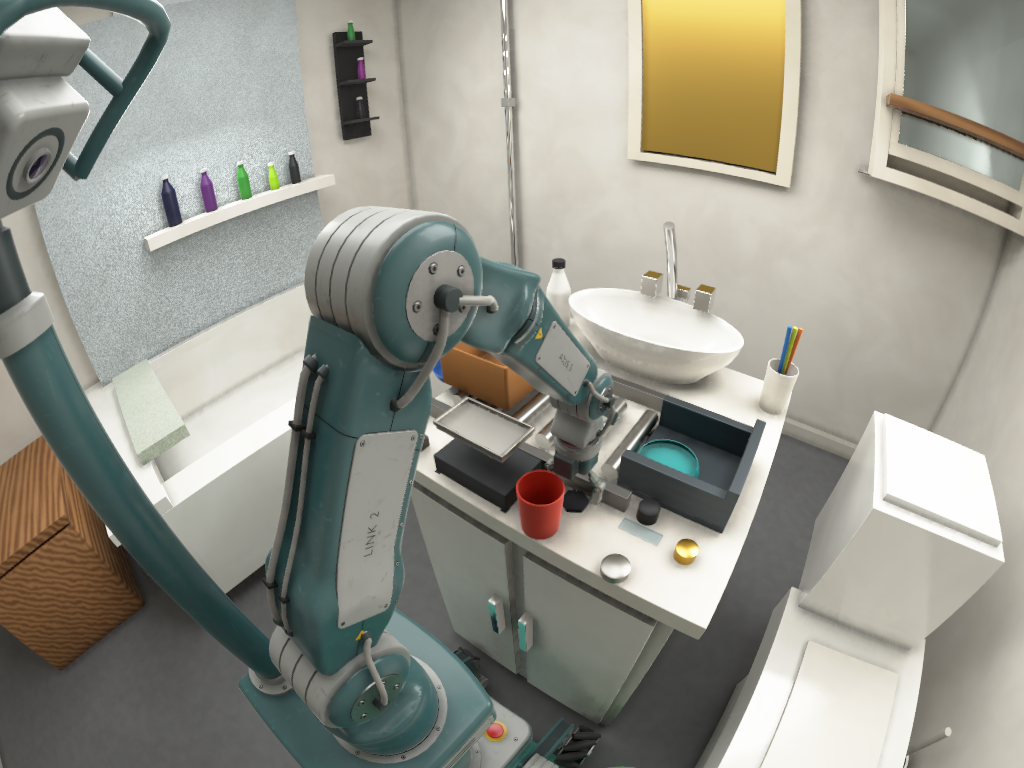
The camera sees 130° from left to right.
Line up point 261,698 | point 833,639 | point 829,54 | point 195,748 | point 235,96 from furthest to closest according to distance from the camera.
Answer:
point 235,96 → point 829,54 → point 195,748 → point 833,639 → point 261,698

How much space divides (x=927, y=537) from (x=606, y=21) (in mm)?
2252

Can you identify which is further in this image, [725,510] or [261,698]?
[725,510]

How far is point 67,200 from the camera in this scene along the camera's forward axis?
116.4cm

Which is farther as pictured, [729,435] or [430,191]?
[430,191]

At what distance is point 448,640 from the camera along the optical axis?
4.318 feet

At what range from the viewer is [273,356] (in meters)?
2.346

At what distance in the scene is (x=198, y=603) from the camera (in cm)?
35.1

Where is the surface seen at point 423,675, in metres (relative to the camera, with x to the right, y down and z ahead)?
(-0.102, 0.336, 0.440)

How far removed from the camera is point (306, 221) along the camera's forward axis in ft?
7.446

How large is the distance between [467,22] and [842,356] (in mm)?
2637

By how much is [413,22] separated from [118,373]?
103.91 inches

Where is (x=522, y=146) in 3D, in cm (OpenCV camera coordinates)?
(5.7, -130.0, 224.3)

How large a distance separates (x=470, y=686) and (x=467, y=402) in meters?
0.462

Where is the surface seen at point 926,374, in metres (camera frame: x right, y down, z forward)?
(1.878, -0.043, 1.440)

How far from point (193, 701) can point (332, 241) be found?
67.69 inches

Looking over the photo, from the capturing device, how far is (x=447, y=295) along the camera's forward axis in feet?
0.837

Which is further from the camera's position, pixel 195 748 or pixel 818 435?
pixel 818 435

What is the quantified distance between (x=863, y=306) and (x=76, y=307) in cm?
353.2

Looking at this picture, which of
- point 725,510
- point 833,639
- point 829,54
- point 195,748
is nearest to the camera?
point 725,510

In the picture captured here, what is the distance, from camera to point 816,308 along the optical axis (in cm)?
170.1

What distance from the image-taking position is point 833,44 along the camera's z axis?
3.562 feet

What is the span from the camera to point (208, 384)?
204.9cm
